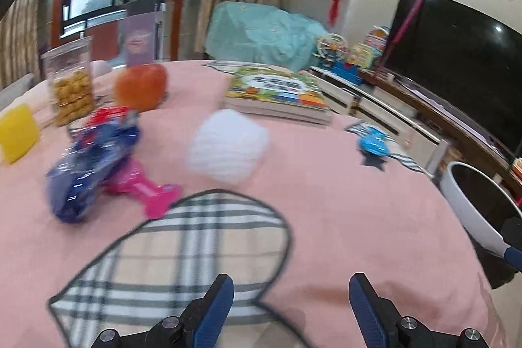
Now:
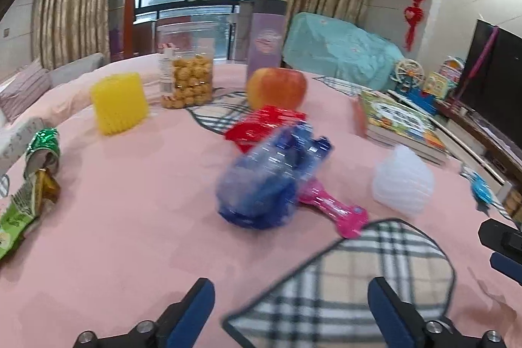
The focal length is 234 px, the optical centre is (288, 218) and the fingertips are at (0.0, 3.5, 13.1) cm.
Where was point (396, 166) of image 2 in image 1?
[201, 134]
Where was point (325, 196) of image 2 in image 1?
[142, 180]
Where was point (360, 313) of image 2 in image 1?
[148, 294]
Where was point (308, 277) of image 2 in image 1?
[107, 262]
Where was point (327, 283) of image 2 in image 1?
[122, 265]
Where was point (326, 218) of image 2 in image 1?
[139, 202]
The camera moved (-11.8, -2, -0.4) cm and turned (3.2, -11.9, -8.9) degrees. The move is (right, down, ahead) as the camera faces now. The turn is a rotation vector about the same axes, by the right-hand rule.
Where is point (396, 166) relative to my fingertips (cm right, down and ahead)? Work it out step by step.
In image 1: (201, 134)
Lens distortion: too large to triangulate
Depth by eye ≈ 18.8 cm
Right of the camera ≈ 9.5 cm
Down from the camera ≈ -4.6 cm
Offset = (right, down, depth) − fingertips = (9.5, -4.6, 18.8) − (0.0, 3.5, 13.1) = (9.5, -8.1, 5.7) cm
Would closing now pinch that exact spot? no
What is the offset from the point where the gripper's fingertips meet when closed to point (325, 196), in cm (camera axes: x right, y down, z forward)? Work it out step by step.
In image 1: (142, 180)
Lens distortion: too large to triangulate
Depth by eye ≈ 20.1 cm
Right of the camera = (x − centre x) × depth ÷ focal length = (325 − 288) × 20.1 ÷ 234 = 3.2 cm
Down from the camera = (y − centre y) × depth ÷ focal length = (196 − 218) × 20.1 ÷ 234 = -1.9 cm
Offset = (right, down, depth) − fingertips = (3.2, -1.9, 20.1) − (0.0, 3.5, 13.1) = (3.2, -5.4, 7.0) cm
Would closing now pinch that exact spot? no
